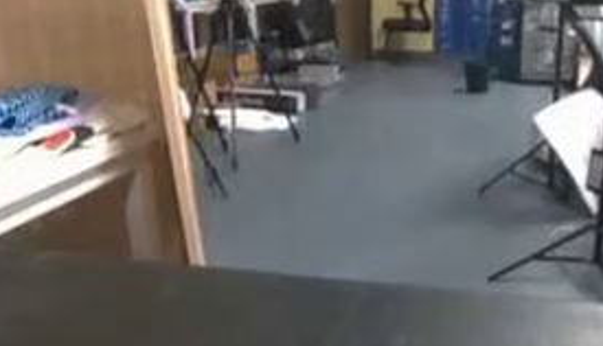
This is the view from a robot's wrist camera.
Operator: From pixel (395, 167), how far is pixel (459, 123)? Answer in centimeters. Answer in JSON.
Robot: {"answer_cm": 112.0}
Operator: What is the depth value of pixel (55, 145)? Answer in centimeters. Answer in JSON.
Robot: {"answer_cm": 115.2}
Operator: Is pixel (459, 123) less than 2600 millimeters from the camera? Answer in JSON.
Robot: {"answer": false}
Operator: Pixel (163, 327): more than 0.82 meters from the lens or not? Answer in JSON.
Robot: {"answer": false}
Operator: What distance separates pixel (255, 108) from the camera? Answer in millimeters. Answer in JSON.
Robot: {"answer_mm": 5308}
